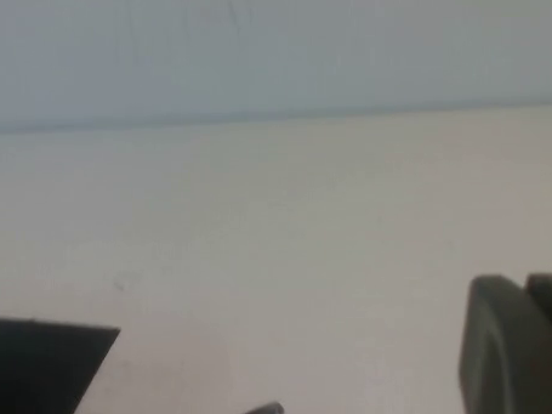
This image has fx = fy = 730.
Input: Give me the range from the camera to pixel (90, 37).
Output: 71.7 centimetres
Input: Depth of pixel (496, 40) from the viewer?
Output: 70.7 centimetres
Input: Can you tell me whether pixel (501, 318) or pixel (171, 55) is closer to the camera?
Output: pixel (501, 318)
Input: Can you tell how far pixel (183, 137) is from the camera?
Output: 76.1 centimetres
